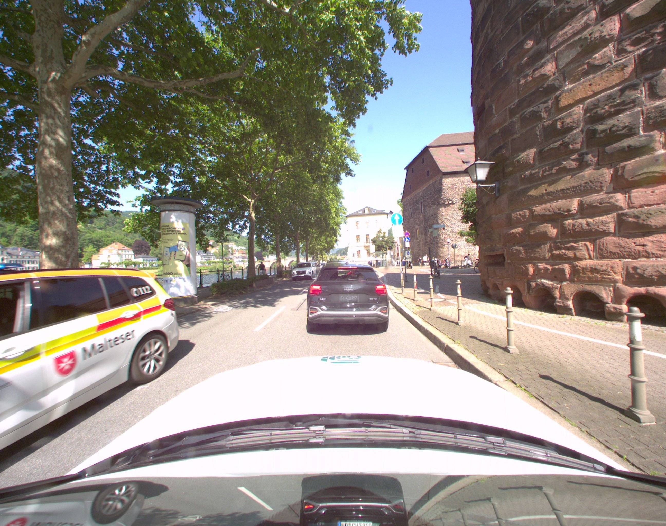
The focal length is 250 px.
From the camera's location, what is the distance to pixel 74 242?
245 inches

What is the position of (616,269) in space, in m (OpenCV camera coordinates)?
(5.01, 0.13, 4.48)

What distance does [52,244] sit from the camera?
19.2 ft

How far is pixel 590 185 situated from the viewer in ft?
15.4

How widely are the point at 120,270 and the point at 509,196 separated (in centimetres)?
795

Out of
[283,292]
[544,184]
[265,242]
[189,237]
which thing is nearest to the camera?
[544,184]

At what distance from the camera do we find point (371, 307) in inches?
196

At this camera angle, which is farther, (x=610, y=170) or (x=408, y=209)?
(x=408, y=209)

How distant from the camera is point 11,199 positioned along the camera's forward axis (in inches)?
425

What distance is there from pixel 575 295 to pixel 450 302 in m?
2.69

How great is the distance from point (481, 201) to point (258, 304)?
829 centimetres

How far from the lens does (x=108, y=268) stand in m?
3.20

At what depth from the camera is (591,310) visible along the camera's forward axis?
5.09 m

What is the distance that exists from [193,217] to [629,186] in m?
13.0

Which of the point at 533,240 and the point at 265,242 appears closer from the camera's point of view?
the point at 533,240

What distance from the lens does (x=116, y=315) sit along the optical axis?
118 inches

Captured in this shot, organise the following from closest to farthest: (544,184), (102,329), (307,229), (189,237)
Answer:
(102,329), (544,184), (189,237), (307,229)

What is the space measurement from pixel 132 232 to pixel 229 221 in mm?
7646

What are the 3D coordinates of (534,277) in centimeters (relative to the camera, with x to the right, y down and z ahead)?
(448, 35, 568)

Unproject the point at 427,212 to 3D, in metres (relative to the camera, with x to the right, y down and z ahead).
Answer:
(15.83, -8.48, 43.68)

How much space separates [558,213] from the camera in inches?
201

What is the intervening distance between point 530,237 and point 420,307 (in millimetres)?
3041

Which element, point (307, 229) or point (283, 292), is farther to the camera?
point (307, 229)
